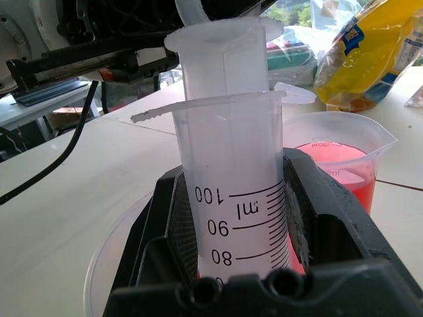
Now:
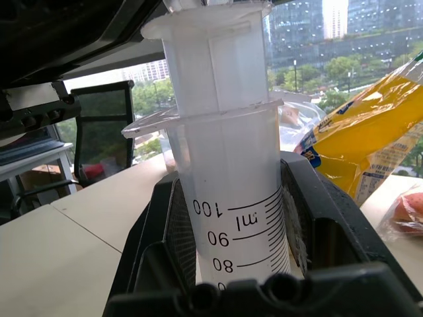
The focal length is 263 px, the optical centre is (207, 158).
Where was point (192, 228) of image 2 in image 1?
on the gripper
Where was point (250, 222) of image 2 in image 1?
moved
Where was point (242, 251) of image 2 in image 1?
moved
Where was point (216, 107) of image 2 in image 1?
moved
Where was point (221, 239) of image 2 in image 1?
moved
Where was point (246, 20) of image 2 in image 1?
moved
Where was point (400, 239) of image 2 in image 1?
out of view
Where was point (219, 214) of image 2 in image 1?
moved
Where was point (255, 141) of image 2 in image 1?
moved
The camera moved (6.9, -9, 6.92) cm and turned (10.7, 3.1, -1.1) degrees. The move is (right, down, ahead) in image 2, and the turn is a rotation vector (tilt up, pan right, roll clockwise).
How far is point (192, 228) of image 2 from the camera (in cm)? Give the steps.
Same point in image 1: it moves with the camera, so can't triangulate
Estimated depth ≈ 8.9 cm
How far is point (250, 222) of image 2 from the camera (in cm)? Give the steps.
Same point in image 1: it moved, so can't triangulate
Estimated depth ≈ 8.0 cm
